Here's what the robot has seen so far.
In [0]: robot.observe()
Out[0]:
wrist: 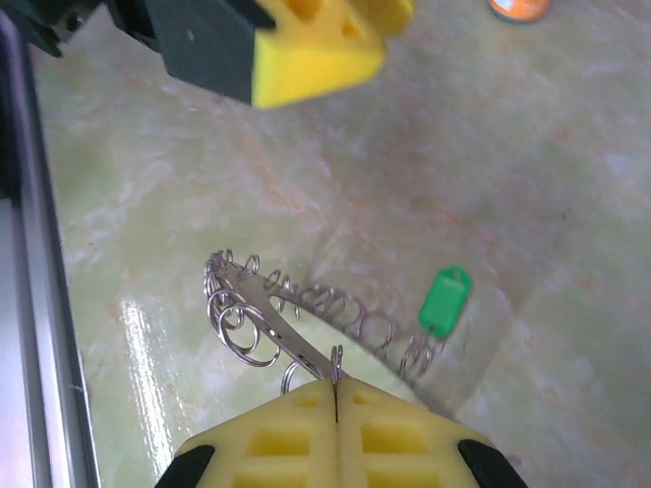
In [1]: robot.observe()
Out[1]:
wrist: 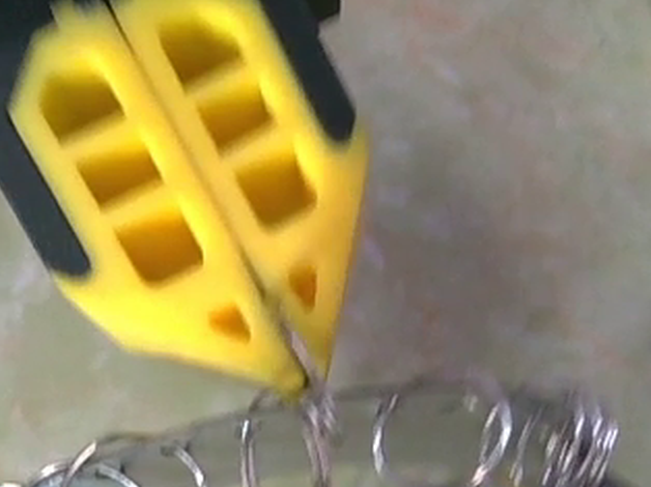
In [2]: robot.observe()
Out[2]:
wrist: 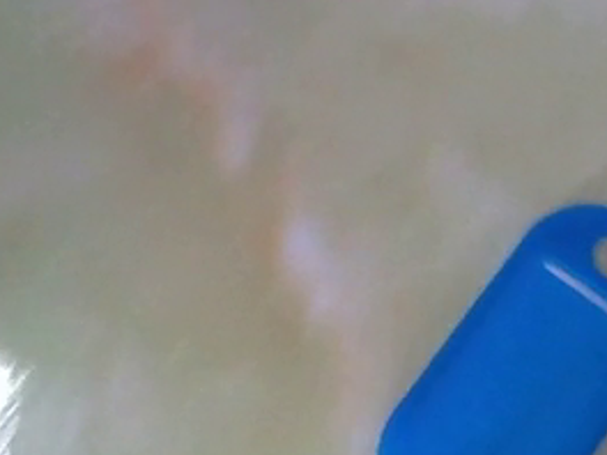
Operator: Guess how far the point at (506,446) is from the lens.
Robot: 10.2 cm
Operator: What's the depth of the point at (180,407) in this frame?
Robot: 11.1 cm
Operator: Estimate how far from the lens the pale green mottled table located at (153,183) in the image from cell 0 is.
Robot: 29.0 cm
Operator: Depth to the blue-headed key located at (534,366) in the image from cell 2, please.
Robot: 10.4 cm
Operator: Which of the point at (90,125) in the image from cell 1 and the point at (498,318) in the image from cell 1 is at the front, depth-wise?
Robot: the point at (90,125) in the image from cell 1
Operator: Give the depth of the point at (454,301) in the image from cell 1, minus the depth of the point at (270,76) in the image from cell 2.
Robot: 20.7 cm
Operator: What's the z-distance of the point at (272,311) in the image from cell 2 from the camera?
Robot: 11.3 cm
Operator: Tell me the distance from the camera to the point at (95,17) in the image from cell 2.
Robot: 12.5 cm
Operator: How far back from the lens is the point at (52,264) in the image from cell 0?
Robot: 26.8 cm
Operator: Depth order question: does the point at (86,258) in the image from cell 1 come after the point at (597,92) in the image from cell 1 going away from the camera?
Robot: no
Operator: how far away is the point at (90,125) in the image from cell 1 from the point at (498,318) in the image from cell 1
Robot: 23.2 cm
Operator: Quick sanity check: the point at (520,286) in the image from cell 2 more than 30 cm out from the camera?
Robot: no
